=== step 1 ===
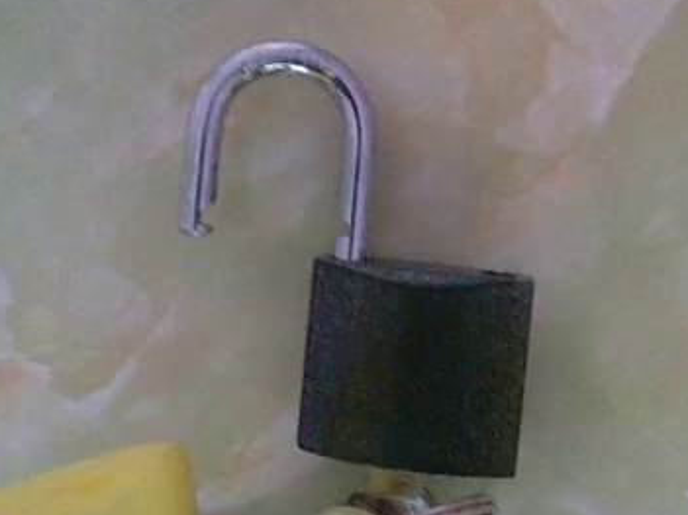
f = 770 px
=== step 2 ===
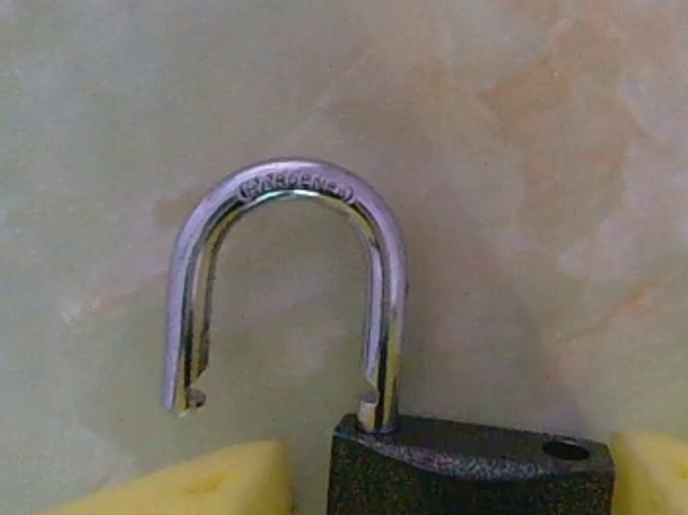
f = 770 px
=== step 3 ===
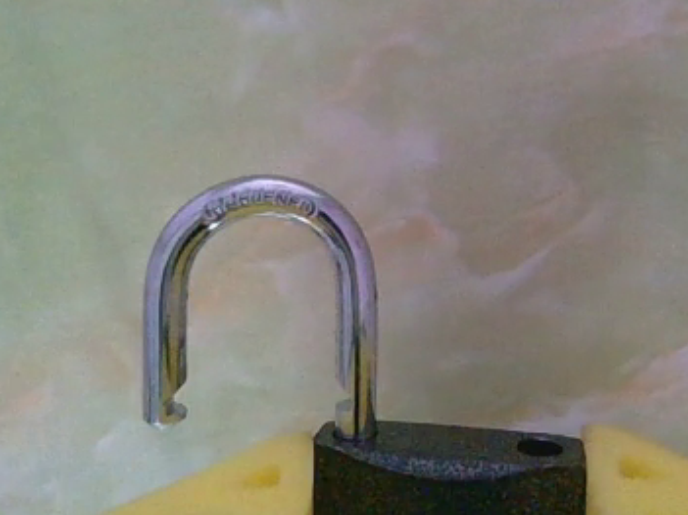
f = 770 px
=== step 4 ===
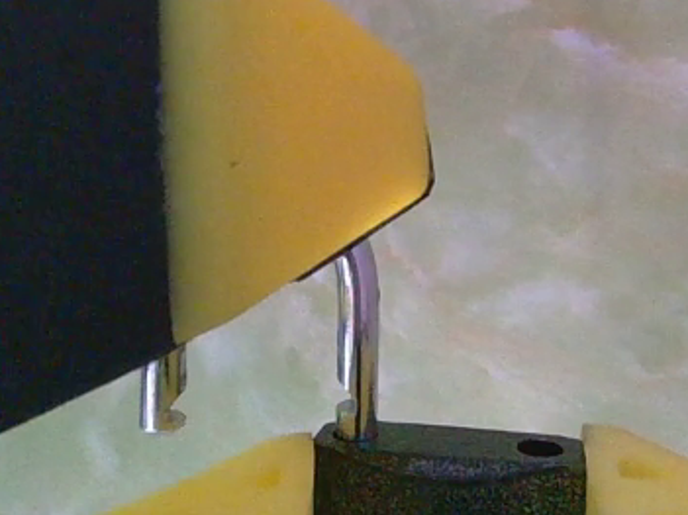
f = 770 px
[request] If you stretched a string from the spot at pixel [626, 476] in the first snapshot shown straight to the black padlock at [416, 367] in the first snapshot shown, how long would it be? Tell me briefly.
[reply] Roughly 4.1 cm in a straight line.
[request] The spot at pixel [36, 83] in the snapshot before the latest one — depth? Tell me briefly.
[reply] About 12.9 cm.
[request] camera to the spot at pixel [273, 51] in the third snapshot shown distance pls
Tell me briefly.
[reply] Roughly 11.8 cm.
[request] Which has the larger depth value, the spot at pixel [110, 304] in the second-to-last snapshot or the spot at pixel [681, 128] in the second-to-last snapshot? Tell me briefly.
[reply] The spot at pixel [110, 304] in the second-to-last snapshot sits farther back.
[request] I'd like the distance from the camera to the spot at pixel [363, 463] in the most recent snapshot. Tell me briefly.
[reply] About 8.4 cm.
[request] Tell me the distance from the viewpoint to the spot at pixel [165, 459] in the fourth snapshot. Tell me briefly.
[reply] About 21.5 cm from the camera.
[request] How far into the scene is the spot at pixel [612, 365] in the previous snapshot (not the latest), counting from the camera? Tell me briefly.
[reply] I'd say 11.1 cm.
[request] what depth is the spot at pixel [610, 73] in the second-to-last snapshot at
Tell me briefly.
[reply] Somewhere near 10.5 cm.
